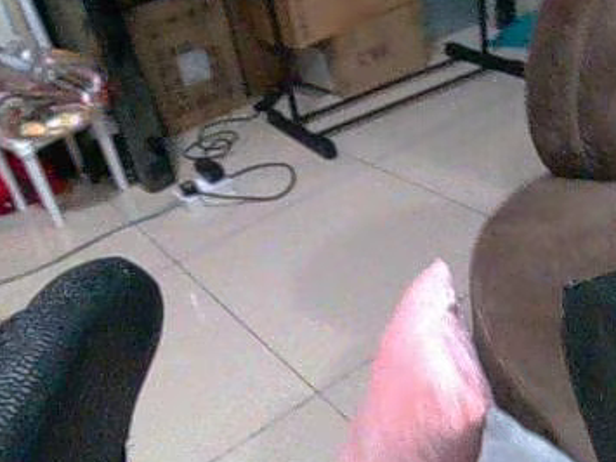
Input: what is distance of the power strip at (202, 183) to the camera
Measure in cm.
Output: The depth is 179.7 centimeters.
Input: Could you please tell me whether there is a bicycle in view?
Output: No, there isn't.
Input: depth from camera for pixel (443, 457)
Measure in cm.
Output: Depth: 62.2 centimeters.
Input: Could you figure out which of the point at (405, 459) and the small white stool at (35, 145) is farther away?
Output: Looks like the small white stool.
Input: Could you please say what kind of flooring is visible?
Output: Pale, shiny floor tiles.
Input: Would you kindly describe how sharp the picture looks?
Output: Rather blurry and grainy.
